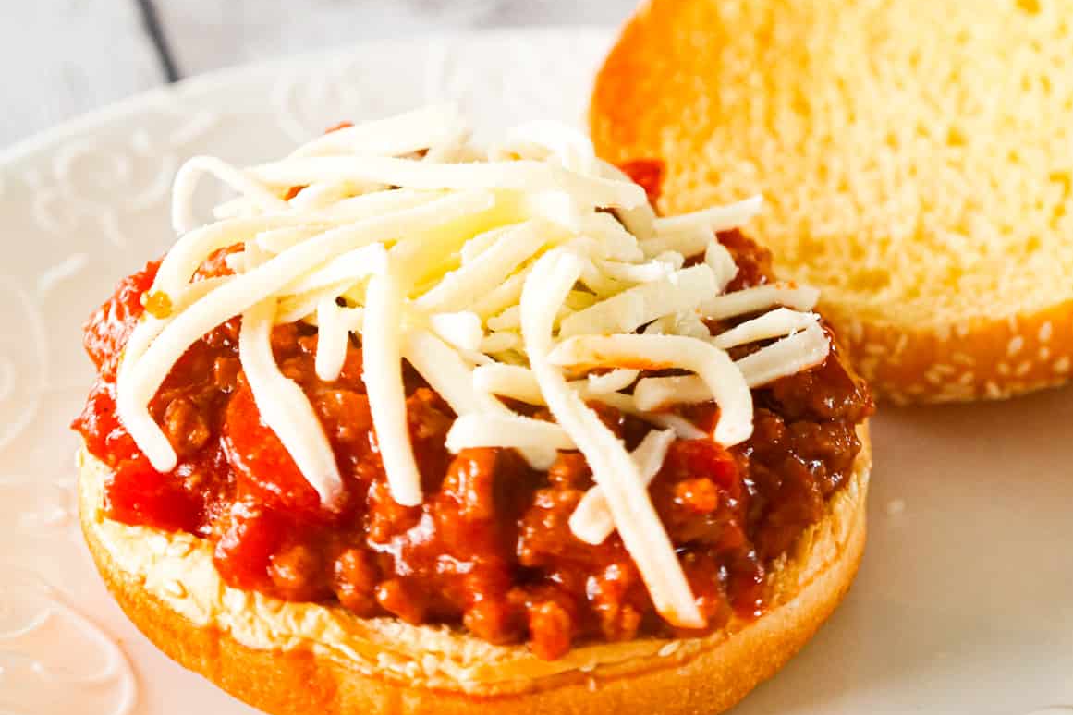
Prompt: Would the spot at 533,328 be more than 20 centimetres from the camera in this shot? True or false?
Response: true

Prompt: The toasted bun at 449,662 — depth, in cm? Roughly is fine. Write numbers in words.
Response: forty-three centimetres

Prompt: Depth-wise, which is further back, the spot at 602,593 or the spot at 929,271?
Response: the spot at 929,271

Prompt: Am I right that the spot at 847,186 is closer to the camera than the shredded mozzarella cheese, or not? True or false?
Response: false

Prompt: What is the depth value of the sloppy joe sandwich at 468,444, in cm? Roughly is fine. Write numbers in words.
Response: forty-three centimetres

